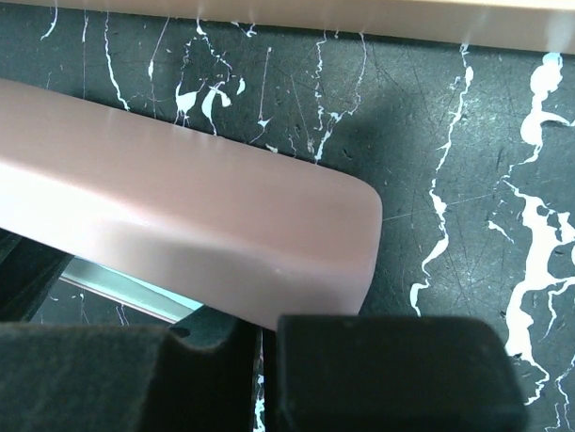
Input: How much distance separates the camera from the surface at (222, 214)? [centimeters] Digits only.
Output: 8.5
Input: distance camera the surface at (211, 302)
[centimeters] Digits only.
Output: 8.1
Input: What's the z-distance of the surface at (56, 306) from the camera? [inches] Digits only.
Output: 7.6
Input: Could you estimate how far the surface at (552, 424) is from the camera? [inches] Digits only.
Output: 5.7
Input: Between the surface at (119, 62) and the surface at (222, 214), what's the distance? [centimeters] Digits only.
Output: 10.7
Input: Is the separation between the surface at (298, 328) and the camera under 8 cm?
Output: yes
